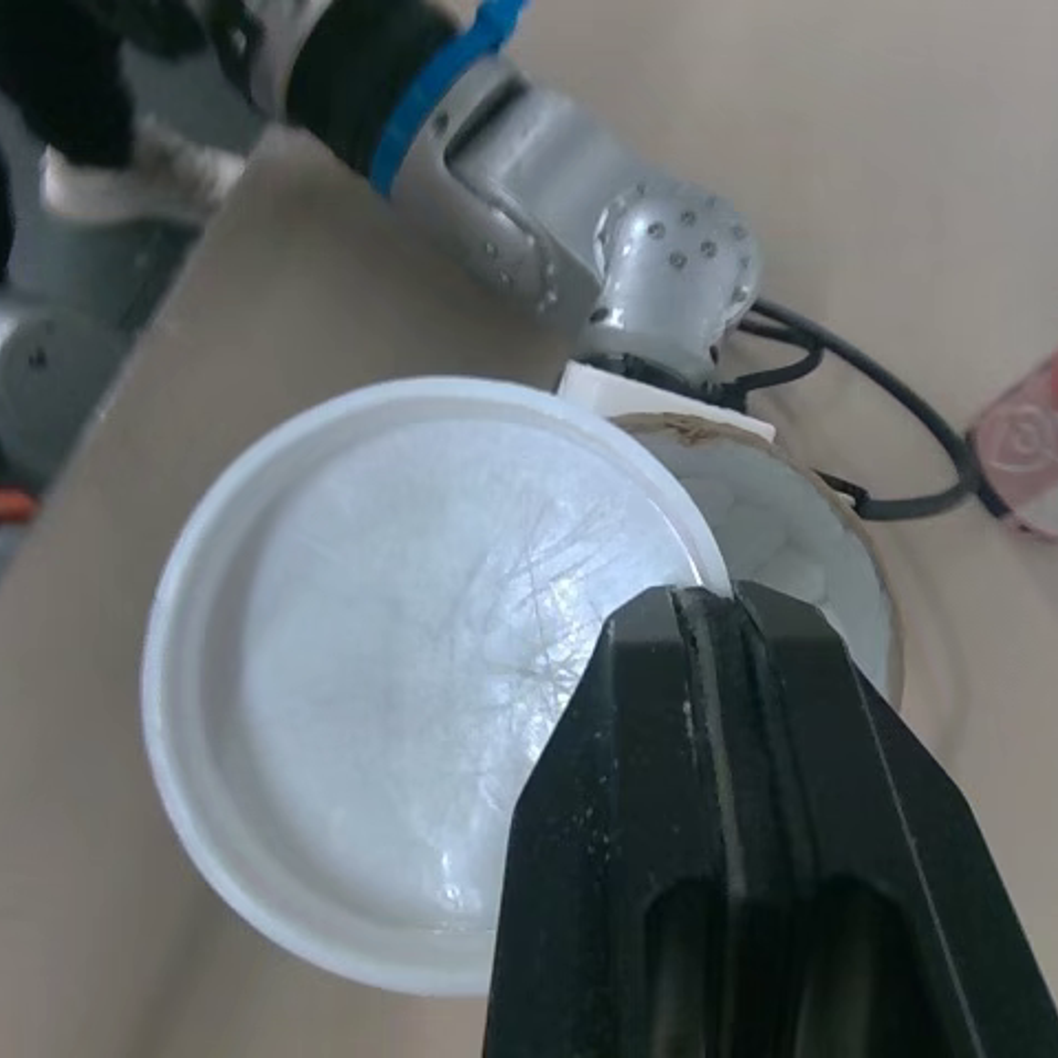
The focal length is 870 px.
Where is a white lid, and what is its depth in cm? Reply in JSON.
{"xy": [395, 583], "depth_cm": 10.8}
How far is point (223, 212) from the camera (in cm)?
29.0
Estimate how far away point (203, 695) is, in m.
0.102
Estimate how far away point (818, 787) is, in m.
0.061
